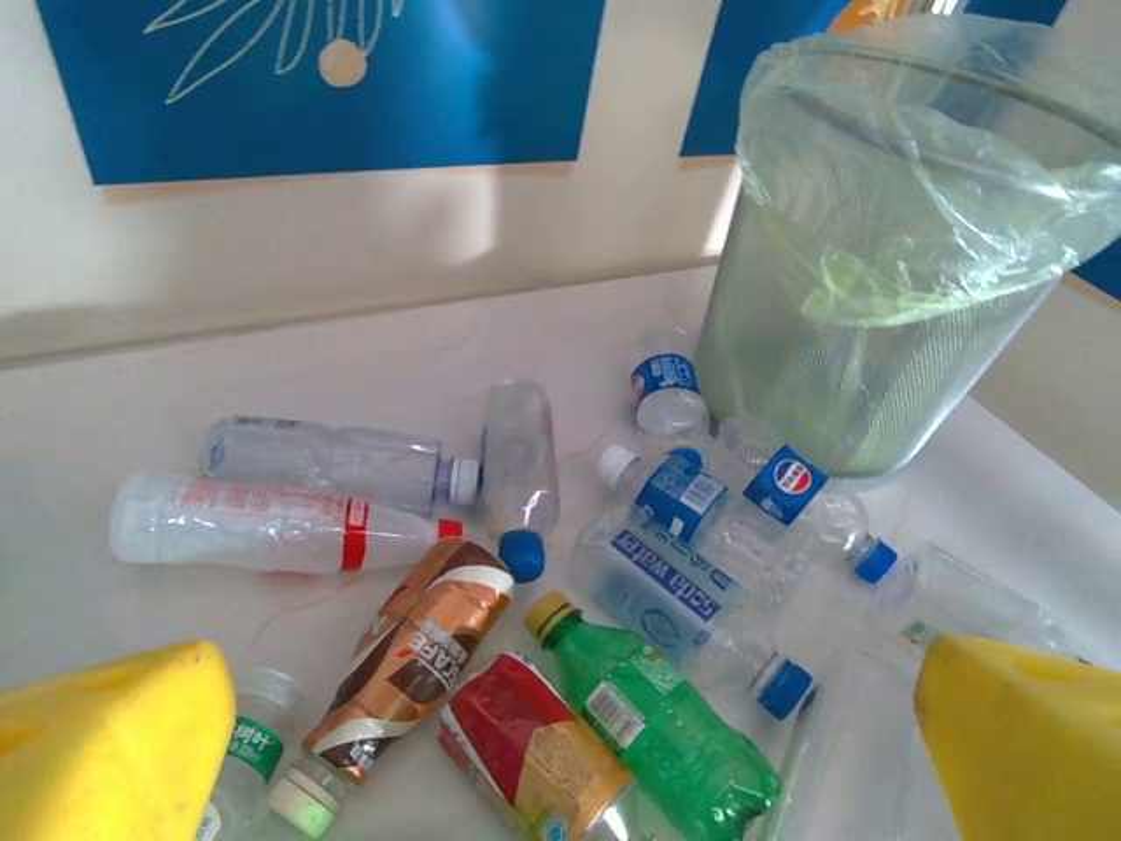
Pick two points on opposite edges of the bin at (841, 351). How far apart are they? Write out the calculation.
Actual span ≈ 21.0 cm
Edge pixels: (736, 216), (1066, 273)
Apparent span = sqrt((1066 - 736)^2 + (273 - 216)^2) = 335 px
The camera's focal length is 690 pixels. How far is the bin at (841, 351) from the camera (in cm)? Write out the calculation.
Depth = focal length * actual span / apparent span = 690 * 21.0 / 335 = 43.3 cm
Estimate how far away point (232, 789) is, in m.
0.311
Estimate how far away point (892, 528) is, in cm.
55.6
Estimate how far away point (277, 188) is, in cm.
57.3
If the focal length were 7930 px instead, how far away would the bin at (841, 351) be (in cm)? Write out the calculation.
Depth = focal length * actual span / apparent span = 7930 * 21.0 / 335 = 497.1 cm
